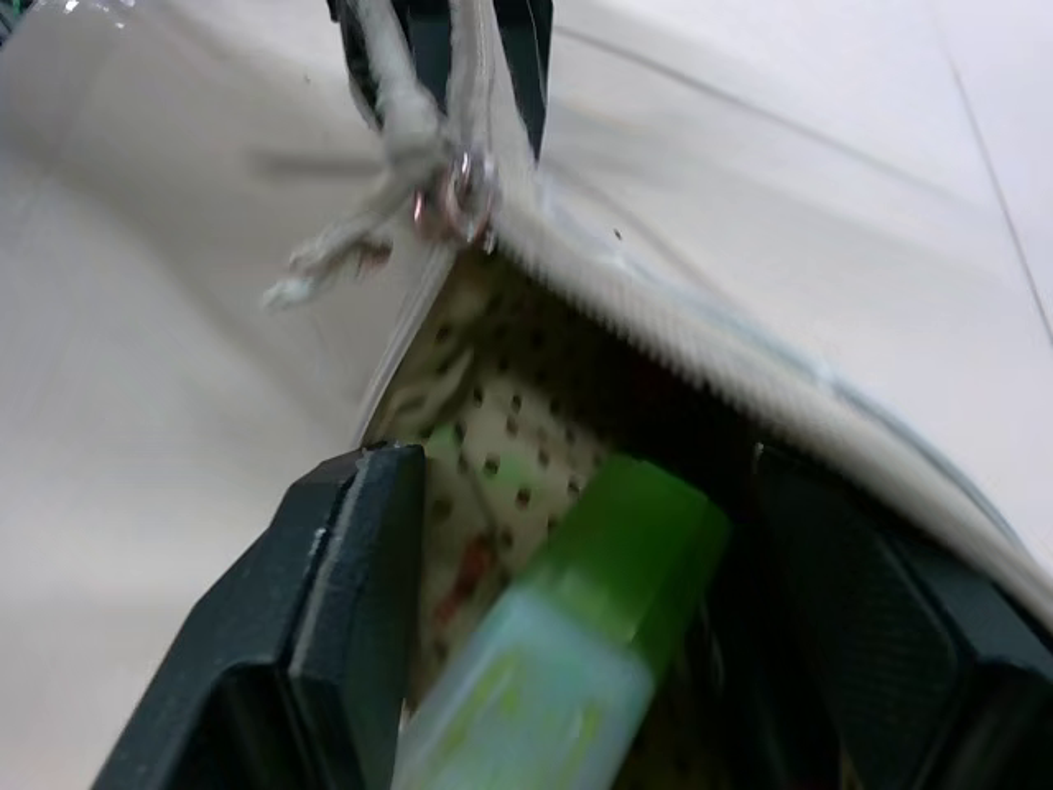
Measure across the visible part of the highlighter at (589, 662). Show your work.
Real span ~ 2.5 cm
Edges: (490, 609), (654, 697)
Apparent span = sqrt((654 - 490)**2 + (697 - 609)**2) = 186 px
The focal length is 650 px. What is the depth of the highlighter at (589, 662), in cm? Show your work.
Depth = focal length * real span / apparent span = 650 * 2.5 / 186 = 8.7 cm
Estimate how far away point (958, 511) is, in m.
0.067
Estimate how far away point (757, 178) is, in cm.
25.9
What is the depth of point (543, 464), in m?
0.110
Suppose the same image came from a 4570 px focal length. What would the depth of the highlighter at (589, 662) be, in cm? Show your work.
Depth = focal length * real span / apparent span = 4570 * 2.5 / 186 = 61.4 cm
